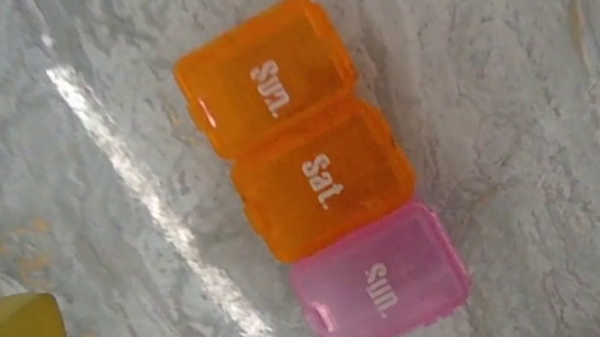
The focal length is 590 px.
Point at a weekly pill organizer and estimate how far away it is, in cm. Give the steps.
Position in the image: (324, 177)
Opposite edges: (237, 27), (407, 331)
Span in pixels = √((407 - 237)² + (331 - 27)²) = 348 px
Actual span ≈ 8.5 cm
Depth = focal length · actual span / span in pixels = 590 · 8.5 / 348 = 14.4 cm
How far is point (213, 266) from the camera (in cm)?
16.7
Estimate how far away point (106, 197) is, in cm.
16.7
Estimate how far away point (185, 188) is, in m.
0.167
